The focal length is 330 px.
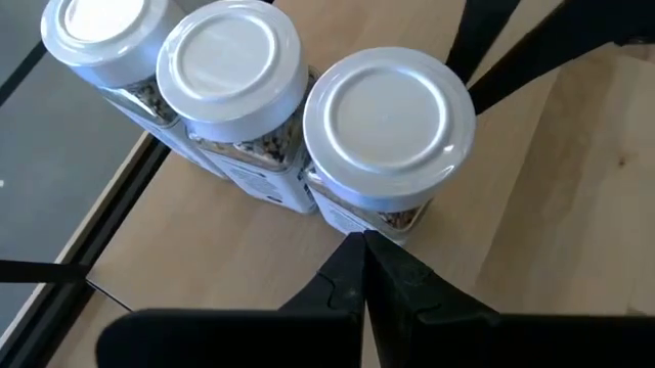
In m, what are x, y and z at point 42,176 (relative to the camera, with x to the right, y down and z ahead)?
(-1.055, -0.038, 1.203)

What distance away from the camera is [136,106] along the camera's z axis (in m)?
0.124

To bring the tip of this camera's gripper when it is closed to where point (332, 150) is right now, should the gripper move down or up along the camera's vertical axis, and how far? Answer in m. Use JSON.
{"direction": "up", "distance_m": 0.028}

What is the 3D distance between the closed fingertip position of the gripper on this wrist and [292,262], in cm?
8.1

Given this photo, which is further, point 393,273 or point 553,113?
point 553,113

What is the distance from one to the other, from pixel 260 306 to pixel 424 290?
0.433 ft

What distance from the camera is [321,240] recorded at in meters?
0.183

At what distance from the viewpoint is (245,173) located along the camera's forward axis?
139 millimetres

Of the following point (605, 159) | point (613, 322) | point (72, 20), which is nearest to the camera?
point (613, 322)

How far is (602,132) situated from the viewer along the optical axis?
233 mm

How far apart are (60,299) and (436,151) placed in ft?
0.848

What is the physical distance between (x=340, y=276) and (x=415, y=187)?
0.028 m

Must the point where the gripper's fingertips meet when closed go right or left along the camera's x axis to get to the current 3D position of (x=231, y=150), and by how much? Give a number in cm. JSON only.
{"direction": "left", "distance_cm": 4.4}

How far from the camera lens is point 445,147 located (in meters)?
0.081

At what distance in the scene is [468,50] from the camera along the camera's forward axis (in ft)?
0.377

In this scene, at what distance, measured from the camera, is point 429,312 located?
5.6cm

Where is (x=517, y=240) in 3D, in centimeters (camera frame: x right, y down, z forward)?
(12.4, 3.6, 21.7)

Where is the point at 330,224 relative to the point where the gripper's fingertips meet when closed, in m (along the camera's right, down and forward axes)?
(-0.010, 0.001, 0.071)

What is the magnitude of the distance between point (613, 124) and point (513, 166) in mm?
116

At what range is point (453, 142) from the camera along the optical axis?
0.266 ft

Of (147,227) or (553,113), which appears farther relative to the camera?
(553,113)

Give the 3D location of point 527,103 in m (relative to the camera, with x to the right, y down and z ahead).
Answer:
(0.119, -0.050, 0.197)

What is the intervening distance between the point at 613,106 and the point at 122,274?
0.346 m

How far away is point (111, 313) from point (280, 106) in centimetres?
22.0

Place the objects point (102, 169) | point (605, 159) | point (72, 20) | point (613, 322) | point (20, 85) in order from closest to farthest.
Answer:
point (613, 322) < point (72, 20) < point (605, 159) < point (102, 169) < point (20, 85)

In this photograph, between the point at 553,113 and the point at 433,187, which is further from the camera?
the point at 553,113

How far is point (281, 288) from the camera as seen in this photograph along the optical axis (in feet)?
0.583
